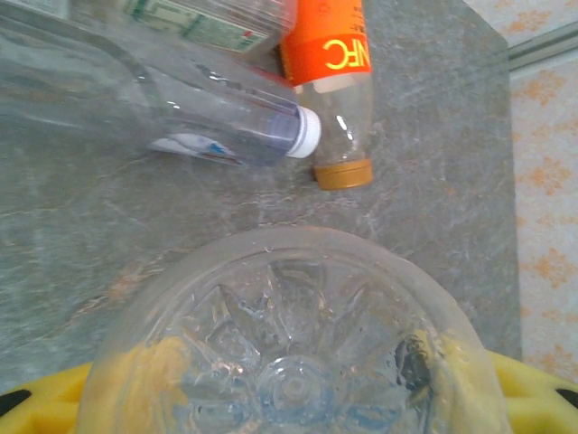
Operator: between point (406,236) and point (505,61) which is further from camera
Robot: point (505,61)
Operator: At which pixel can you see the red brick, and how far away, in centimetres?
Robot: no red brick in view
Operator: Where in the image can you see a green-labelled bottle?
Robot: (194,23)
